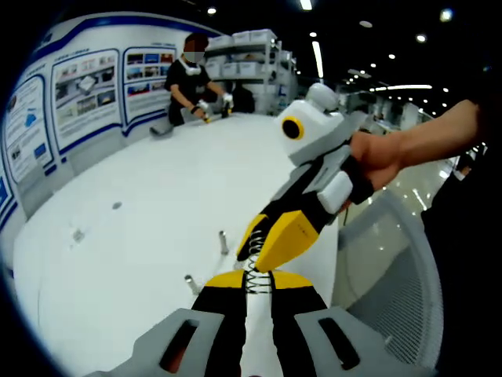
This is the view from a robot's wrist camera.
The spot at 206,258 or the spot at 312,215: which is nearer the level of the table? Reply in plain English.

It's the spot at 206,258.

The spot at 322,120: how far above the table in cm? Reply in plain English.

It's 25.2 centimetres up.

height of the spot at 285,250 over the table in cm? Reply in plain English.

Its height is 17.8 centimetres.

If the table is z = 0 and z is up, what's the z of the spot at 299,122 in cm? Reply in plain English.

It's 24.5 centimetres up.

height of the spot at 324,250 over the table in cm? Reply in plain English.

It's 0.0 centimetres up.

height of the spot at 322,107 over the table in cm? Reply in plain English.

It's 26.5 centimetres up.

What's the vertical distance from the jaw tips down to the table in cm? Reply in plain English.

The tips are 16.0 centimetres up.

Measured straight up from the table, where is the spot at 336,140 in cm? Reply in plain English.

Its height is 23.7 centimetres.

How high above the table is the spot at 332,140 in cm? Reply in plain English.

Its height is 23.6 centimetres.

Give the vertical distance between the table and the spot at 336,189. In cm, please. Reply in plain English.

Its height is 21.1 centimetres.

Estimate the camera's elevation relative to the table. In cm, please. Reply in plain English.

It's 27.4 centimetres up.

